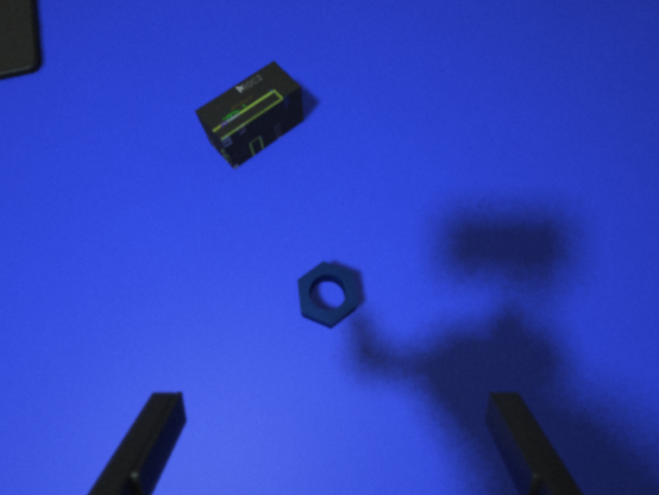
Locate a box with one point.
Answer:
[252, 114]

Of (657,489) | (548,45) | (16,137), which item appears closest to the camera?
(657,489)

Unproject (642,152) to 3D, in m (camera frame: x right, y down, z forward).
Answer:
(0.268, -0.081, 0.321)

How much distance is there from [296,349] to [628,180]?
0.302 metres

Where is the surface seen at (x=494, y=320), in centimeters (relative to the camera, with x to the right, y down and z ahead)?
(11.8, 5.3, 27.3)

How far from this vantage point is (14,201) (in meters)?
0.301

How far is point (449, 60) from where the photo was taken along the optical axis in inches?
13.91

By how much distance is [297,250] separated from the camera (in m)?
0.289

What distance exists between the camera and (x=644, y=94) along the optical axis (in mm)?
342

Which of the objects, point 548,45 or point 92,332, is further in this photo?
point 548,45

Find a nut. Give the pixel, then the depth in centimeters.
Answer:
(333,277), 26.8 centimeters

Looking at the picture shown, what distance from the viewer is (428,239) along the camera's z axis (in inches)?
11.54

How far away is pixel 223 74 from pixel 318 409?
0.292m

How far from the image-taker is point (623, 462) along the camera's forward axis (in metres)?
0.243

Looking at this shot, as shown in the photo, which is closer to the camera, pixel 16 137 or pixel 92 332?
pixel 92 332

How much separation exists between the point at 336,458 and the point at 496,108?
1.010 ft

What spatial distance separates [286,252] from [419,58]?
0.224 m

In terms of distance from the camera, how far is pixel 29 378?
0.258 metres

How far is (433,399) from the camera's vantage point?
0.255 m
